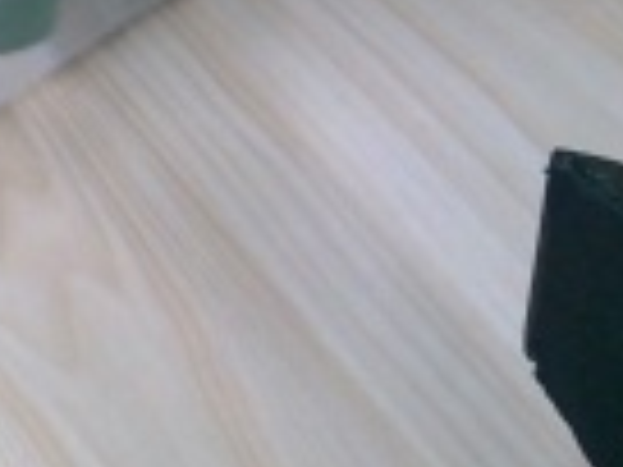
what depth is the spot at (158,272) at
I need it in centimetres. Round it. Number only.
26
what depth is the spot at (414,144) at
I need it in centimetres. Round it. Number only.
27
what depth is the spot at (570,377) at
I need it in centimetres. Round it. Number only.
10
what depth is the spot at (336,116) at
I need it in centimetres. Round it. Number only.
28
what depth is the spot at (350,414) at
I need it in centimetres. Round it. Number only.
24
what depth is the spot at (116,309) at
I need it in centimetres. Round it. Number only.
26
